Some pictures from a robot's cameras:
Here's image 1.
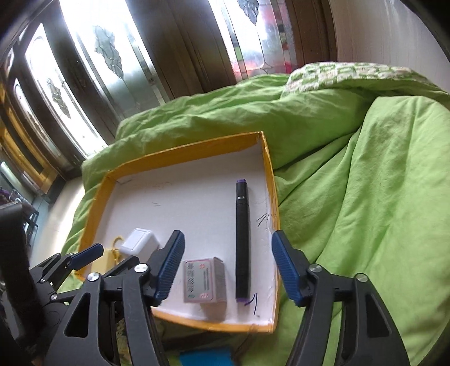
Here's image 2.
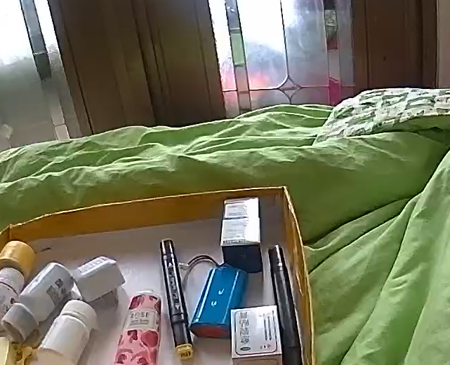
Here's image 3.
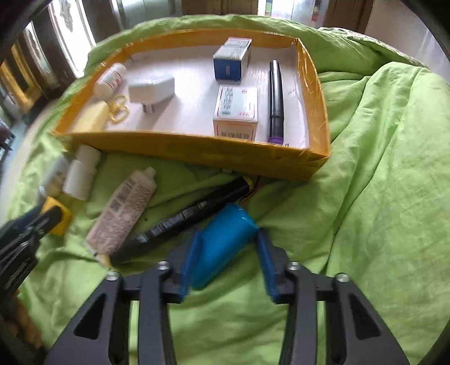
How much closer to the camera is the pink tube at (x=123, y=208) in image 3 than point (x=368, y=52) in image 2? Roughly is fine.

94 cm

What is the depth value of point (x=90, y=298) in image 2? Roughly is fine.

35 cm

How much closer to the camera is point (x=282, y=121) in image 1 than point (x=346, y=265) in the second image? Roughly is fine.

14 cm

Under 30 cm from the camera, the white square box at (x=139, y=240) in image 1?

Yes

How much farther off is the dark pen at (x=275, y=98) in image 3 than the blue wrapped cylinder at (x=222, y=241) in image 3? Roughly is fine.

4 cm

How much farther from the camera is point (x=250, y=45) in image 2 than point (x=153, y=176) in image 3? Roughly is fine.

96 cm

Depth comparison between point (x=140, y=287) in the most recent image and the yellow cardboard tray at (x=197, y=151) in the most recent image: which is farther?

The yellow cardboard tray at (x=197, y=151) in the most recent image

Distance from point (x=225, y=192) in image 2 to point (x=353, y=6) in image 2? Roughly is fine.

83 cm

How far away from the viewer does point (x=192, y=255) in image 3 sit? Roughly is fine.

9 cm

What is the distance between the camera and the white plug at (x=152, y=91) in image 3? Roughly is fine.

14 cm

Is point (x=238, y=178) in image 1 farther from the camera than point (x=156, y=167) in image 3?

Yes

